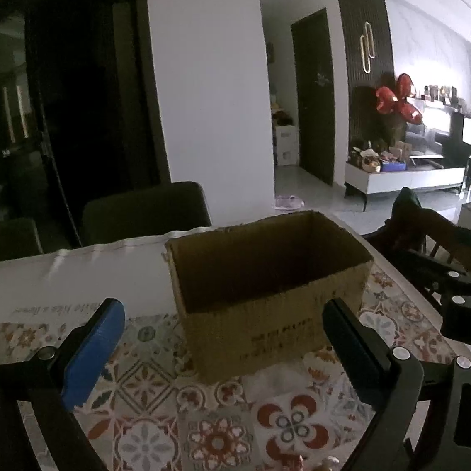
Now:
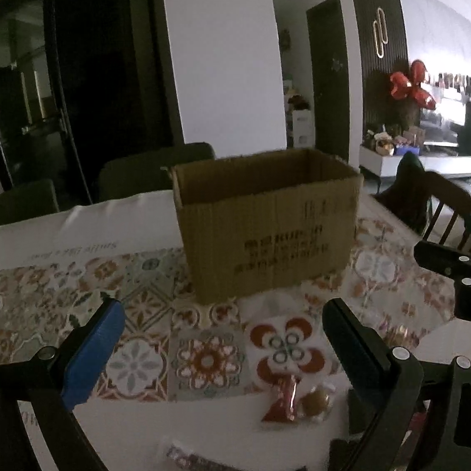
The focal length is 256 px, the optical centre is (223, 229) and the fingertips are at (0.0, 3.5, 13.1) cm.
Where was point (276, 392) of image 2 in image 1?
out of view
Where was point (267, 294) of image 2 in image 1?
[271, 371]
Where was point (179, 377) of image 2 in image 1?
[192, 459]
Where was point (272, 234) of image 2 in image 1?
[280, 327]
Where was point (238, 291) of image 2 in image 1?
[242, 371]
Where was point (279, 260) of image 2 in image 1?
[285, 345]
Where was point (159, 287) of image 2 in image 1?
[159, 363]
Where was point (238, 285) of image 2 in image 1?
[242, 367]
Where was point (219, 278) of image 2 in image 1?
[223, 363]
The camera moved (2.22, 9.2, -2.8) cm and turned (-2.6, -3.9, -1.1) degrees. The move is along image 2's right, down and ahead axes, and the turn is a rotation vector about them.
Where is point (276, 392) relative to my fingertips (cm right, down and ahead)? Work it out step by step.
Same point in image 1: out of view, so can't triangulate
Depth ≈ 20.4 cm
Right of the camera ≈ 5.1 cm
Down from the camera ≈ 15.5 cm
Offset = (right, down, depth) - fingertips = (5.1, 15.5, 20.4) - (0.0, 3.5, 13.1) = (5.1, 12.0, 7.3) cm
Is that point where the fingertips would close? no
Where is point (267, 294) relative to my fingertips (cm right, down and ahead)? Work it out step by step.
Same point in image 1: (271, 371)
Lens distortion: too large to triangulate
Depth ≈ 33.7 cm
Right of the camera ≈ 6.0 cm
Down from the camera ≈ 8.9 cm
Offset = (right, down, depth) - fingertips = (6.0, 8.9, 33.7) - (0.0, 3.5, 13.1) = (6.0, 5.4, 20.6) cm
Is that point where the fingertips would close? no
